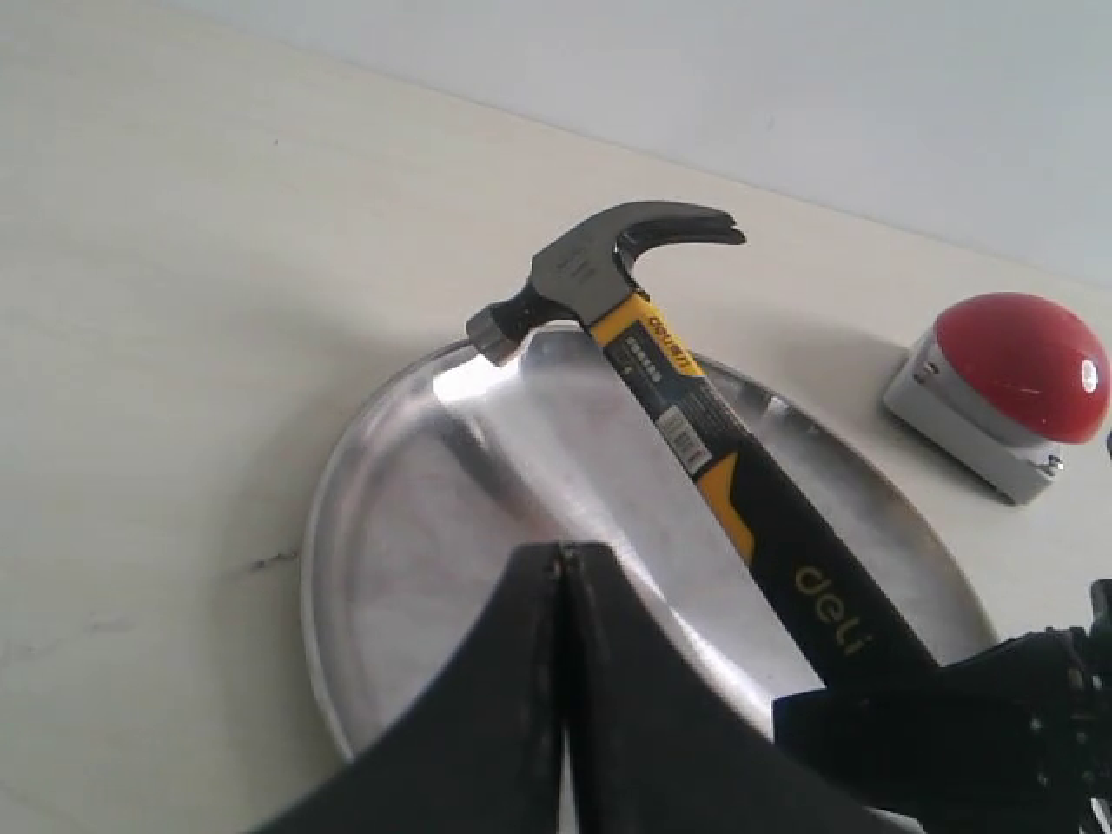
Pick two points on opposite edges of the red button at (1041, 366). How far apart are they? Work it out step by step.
Actual size ≈ 8.2 cm
Edges: (966, 301), (1102, 419)
Size in pixels = √((1102 − 966)² + (419 − 301)²) = 180 px
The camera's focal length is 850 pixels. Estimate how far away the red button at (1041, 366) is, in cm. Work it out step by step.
Depth = focal length × actual size / size in pixels = 850 × 8.2 / 180 = 38.7 cm
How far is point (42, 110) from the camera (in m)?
0.39
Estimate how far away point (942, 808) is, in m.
0.17
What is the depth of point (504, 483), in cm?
32.3
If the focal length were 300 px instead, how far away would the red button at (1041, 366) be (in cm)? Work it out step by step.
Depth = focal length × actual size / size in pixels = 300 × 8.2 / 180 = 13.7 cm
